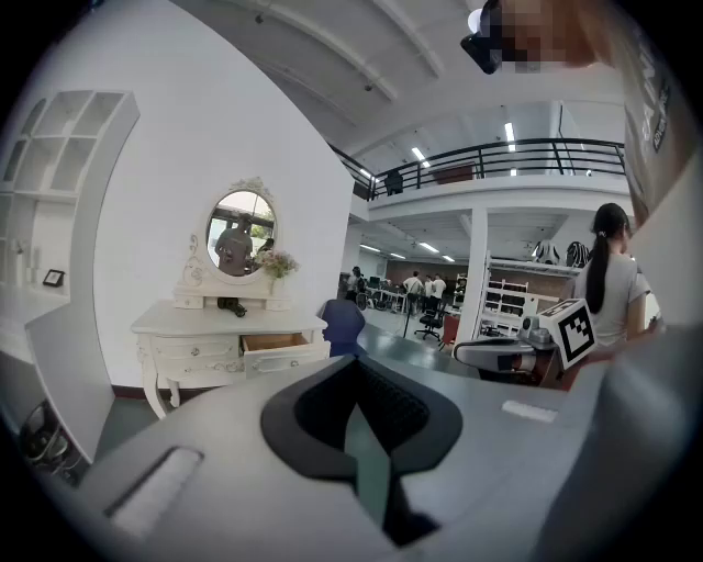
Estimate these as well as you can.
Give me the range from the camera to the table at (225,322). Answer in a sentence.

The distance between the camera and the table at (225,322) comes out to 0.67m.

